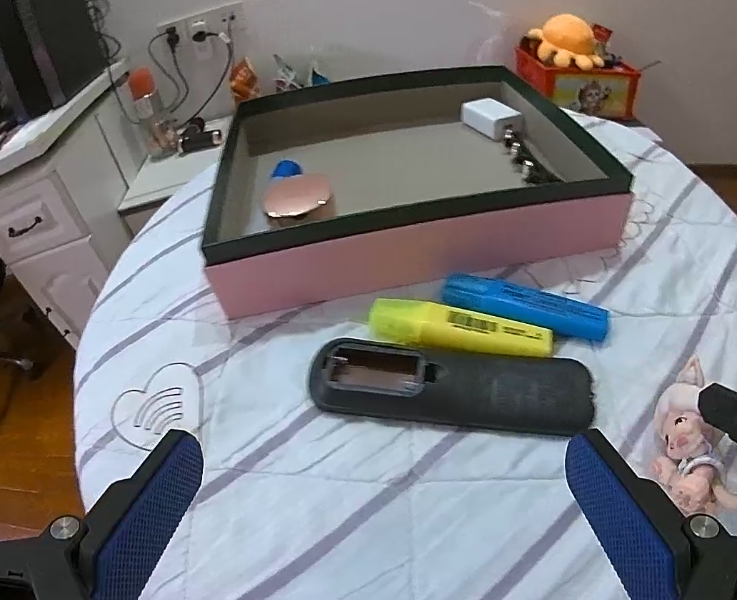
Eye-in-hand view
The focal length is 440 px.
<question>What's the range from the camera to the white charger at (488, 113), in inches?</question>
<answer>about 15.2in</answer>
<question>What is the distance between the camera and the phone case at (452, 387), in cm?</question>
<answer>about 21.2cm</answer>
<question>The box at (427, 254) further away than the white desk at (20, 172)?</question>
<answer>no</answer>
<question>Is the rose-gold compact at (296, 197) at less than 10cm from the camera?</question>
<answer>no</answer>
